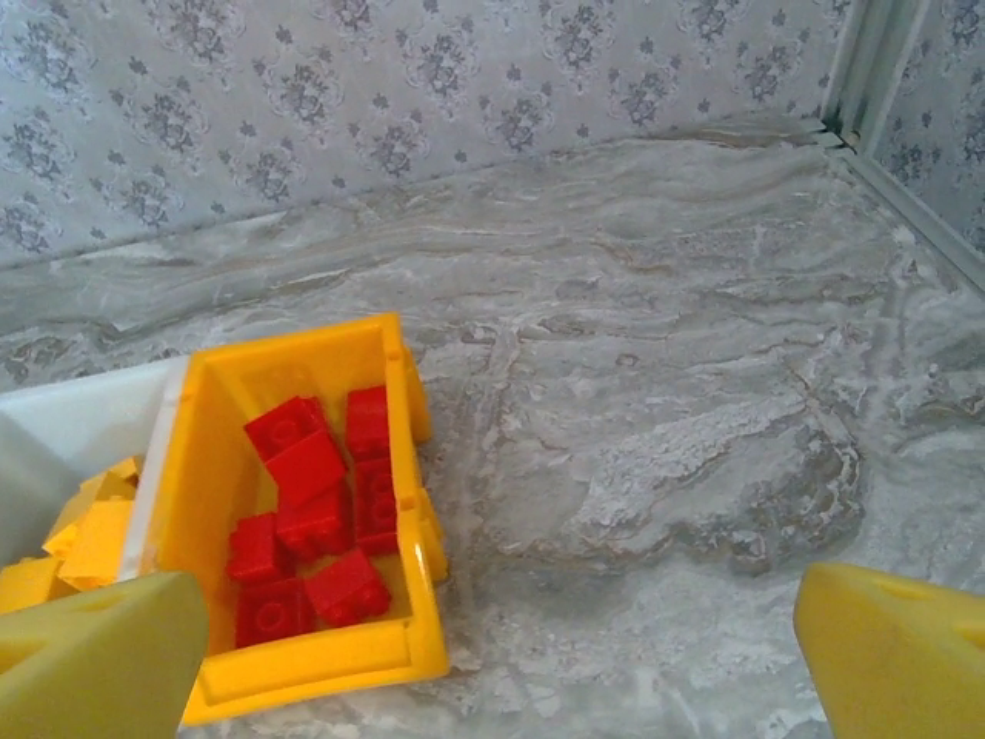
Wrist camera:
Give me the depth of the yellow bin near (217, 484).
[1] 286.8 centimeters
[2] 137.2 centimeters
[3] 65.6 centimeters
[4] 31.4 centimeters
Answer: [4] 31.4 centimeters
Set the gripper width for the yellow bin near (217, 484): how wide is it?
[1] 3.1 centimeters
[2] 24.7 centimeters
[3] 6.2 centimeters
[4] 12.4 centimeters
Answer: [4] 12.4 centimeters
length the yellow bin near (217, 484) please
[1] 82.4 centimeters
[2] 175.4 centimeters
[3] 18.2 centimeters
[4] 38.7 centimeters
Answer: [3] 18.2 centimeters
